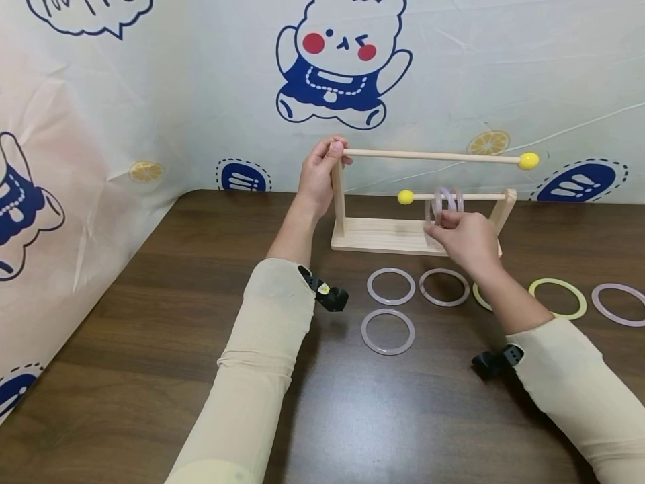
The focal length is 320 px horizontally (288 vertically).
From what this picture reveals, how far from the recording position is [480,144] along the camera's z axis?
511 mm

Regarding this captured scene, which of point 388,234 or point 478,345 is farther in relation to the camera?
point 388,234

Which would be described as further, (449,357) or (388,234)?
(388,234)

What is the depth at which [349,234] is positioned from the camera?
55.6 cm

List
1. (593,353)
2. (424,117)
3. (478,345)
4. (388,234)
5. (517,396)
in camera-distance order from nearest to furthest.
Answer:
(593,353) < (517,396) < (478,345) < (424,117) < (388,234)

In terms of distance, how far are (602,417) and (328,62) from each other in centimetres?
54.1

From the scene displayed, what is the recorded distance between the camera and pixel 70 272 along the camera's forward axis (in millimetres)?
472

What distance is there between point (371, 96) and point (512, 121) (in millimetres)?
217

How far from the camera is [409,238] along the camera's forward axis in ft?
1.784

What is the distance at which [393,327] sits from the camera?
439 mm

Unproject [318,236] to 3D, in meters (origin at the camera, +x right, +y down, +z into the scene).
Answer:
(-0.007, -0.011, 0.588)

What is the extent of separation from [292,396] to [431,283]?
0.265m

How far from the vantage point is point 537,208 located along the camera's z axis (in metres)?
0.605

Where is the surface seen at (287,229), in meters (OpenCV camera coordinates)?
(-0.042, -0.018, 0.391)

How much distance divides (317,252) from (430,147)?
0.910 feet

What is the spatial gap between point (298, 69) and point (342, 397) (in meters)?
0.492

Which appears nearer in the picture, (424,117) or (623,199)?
(424,117)

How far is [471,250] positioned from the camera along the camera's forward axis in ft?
1.227

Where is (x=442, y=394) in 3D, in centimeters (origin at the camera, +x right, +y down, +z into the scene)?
(14.3, 20.1, 37.3)

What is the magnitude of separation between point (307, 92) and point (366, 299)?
360mm

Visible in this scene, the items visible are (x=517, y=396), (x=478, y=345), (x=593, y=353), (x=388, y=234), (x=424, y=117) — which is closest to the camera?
(x=593, y=353)

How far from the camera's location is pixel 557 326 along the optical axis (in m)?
0.310

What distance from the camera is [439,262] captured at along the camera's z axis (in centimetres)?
50.5
